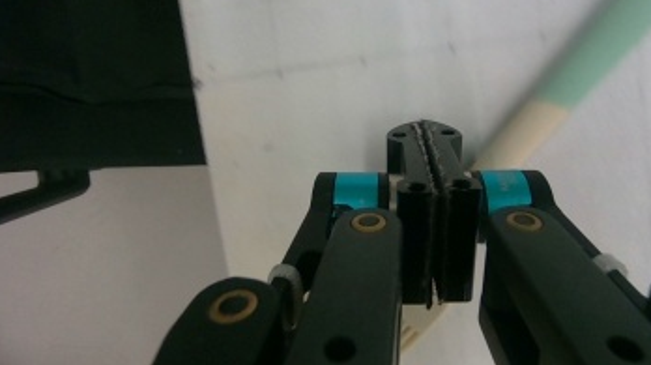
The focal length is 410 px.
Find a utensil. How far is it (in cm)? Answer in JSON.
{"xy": [618, 38], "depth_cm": 10.3}
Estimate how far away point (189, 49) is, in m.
0.12
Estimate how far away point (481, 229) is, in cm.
7.7
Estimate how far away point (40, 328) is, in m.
0.82
